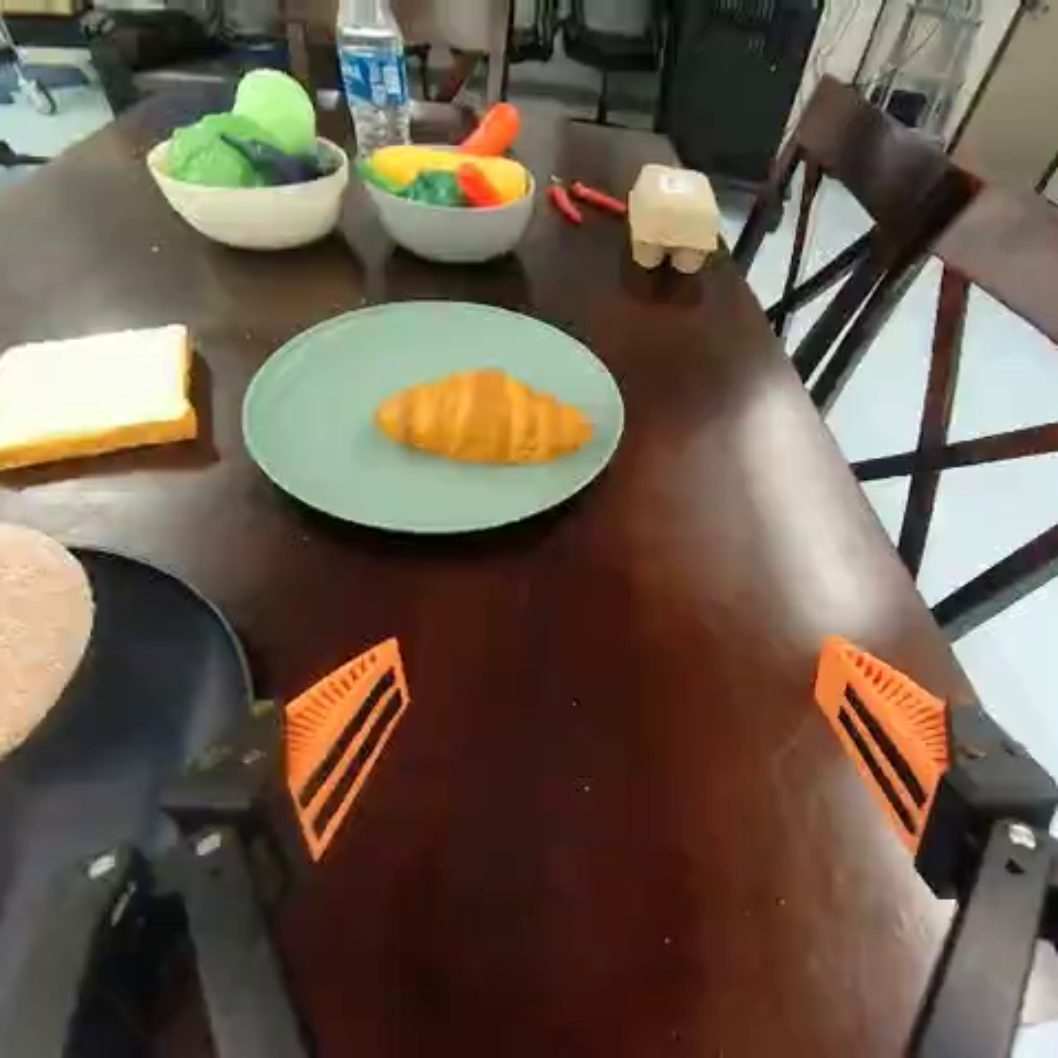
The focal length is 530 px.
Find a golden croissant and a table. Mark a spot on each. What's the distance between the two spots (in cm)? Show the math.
Golden croissant: pixel (481, 419), depth ≈ 33.9 cm
Table: pixel (611, 884), depth ≈ 22.1 cm
Difference across the image ≈ 24.0 cm
Depth difference = 33.9 - 22.1 = 11.8 cm
Total distance = √(difference across the image² + depth difference²) = √(24.0² + 11.8²) = 26.7 cm
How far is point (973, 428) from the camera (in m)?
1.84
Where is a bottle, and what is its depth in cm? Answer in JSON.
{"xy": [375, 84], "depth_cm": 47.3}
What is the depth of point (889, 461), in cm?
65.4
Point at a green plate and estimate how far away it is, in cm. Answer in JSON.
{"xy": [305, 452], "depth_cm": 33.4}
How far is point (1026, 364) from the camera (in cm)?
223.0
